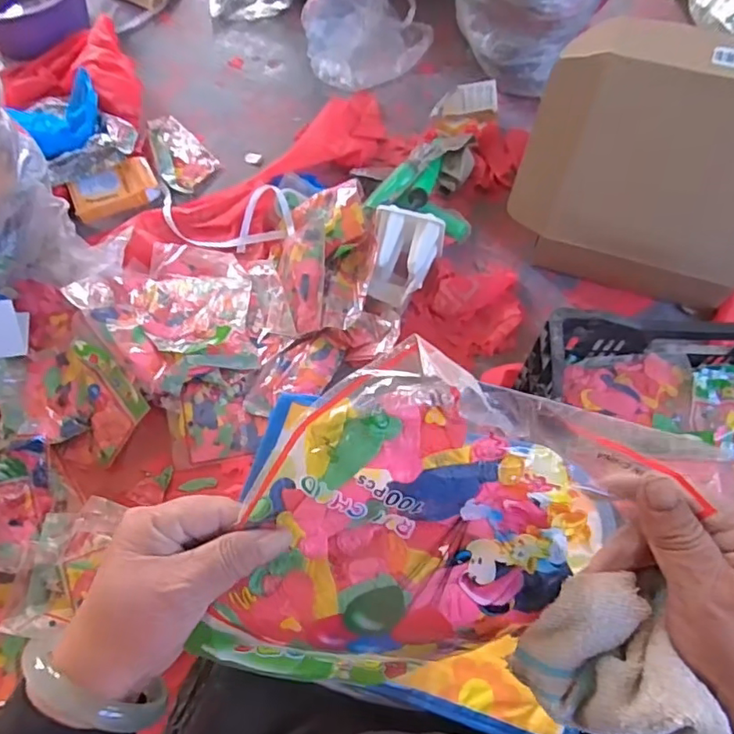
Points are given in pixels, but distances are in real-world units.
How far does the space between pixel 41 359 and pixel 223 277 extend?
34.5 cm

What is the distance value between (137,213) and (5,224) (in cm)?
25.3

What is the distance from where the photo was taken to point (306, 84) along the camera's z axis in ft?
4.375

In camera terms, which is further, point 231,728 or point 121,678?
point 231,728

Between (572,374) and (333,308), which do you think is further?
(333,308)

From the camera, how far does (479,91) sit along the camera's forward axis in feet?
4.011

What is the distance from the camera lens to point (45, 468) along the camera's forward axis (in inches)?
33.39

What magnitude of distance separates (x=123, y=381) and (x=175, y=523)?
67.3cm

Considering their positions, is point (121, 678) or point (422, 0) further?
point (422, 0)

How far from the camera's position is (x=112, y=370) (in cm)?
87.9

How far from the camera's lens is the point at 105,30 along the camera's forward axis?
121.5 centimetres

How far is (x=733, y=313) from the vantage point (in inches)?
40.06

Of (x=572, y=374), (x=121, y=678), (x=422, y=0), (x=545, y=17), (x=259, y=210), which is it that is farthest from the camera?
(x=422, y=0)

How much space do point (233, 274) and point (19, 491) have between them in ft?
1.674

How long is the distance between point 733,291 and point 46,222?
3.856 feet

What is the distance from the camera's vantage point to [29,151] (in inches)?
38.62

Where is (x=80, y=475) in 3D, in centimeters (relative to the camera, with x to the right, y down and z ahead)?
(-45.3, 17.3, 85.0)

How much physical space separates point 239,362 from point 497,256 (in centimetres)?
52.0

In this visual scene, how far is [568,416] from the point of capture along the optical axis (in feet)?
0.782

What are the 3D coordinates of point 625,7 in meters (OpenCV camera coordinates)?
(0.599, -0.823, 1.456)

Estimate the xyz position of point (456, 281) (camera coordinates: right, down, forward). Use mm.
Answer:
(153, -140, 1002)

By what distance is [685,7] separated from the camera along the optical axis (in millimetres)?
1455

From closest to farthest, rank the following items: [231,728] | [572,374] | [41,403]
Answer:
[231,728], [572,374], [41,403]
